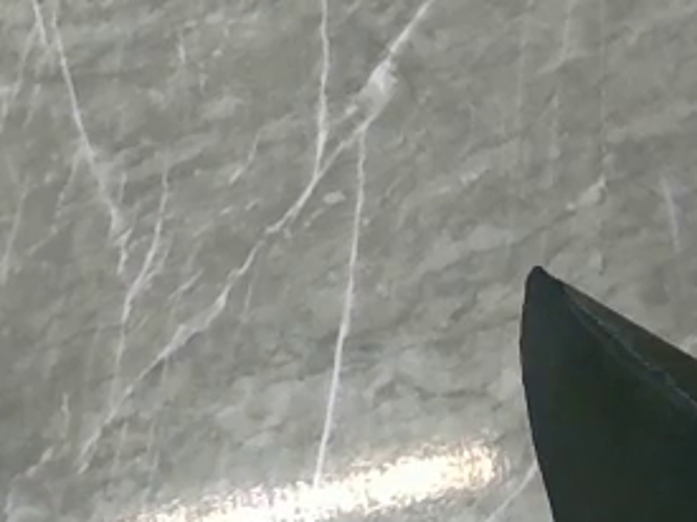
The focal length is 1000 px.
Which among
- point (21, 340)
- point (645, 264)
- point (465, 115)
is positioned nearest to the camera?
point (645, 264)

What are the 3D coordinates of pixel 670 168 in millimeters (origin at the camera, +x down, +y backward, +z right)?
(-35, -376, 118)

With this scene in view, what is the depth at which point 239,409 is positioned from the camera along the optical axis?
417 mm

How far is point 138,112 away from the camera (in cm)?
47.4

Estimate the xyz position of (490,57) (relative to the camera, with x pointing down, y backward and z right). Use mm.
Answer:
(-85, -414, 58)

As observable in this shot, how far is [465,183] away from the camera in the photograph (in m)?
0.40

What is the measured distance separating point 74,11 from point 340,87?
166mm

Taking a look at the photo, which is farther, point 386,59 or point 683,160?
point 386,59

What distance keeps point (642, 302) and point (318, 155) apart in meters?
0.15

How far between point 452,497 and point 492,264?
0.09 m

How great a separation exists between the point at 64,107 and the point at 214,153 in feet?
0.32

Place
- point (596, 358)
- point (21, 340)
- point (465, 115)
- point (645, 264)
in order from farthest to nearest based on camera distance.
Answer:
1. point (21, 340)
2. point (465, 115)
3. point (645, 264)
4. point (596, 358)

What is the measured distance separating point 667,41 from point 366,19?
128 mm

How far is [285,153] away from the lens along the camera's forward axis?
43.8 cm

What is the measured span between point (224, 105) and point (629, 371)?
1.209 feet

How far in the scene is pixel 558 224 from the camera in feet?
1.27

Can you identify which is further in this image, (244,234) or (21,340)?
(21,340)

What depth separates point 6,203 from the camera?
0.49 m

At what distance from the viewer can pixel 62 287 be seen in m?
0.47

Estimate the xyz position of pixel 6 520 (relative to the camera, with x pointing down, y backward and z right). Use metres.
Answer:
(0.117, -0.447, -0.155)

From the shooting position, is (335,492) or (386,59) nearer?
(335,492)

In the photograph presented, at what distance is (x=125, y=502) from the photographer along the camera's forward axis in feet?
1.40

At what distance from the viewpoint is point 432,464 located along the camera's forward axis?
0.38 m
